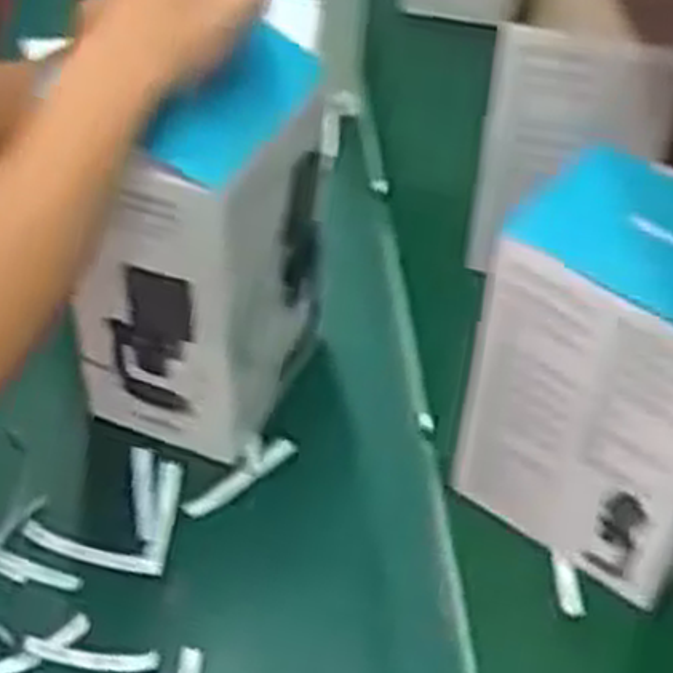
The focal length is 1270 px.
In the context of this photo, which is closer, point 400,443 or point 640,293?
point 640,293

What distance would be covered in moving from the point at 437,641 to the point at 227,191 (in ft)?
0.979

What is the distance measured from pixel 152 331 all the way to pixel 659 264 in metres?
0.321

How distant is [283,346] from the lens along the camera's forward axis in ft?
2.997

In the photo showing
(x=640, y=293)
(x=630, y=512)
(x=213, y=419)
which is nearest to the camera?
(x=640, y=293)

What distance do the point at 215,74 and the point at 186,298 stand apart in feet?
0.460

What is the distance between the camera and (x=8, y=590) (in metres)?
0.810

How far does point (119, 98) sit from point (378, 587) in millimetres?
337

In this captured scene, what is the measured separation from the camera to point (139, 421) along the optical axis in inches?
35.16

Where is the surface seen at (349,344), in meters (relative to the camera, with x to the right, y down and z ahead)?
(0.010, 0.006, 0.975)

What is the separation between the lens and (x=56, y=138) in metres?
0.752

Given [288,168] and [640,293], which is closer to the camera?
[640,293]

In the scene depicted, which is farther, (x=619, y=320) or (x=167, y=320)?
(x=167, y=320)

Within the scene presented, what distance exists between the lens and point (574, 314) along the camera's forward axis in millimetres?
717

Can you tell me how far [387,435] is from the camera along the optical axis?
0.907m

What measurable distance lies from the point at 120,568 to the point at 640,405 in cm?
34.1

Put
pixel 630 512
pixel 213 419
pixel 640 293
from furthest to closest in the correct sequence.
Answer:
1. pixel 213 419
2. pixel 630 512
3. pixel 640 293

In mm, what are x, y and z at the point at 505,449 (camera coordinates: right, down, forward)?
(109, 73, 825)

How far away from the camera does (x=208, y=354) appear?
0.823m

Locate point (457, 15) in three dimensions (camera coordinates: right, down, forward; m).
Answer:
(0.128, -0.339, 1.339)

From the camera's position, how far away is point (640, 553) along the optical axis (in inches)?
31.54

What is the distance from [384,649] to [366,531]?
0.283 feet

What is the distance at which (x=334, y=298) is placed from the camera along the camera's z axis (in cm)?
102.3
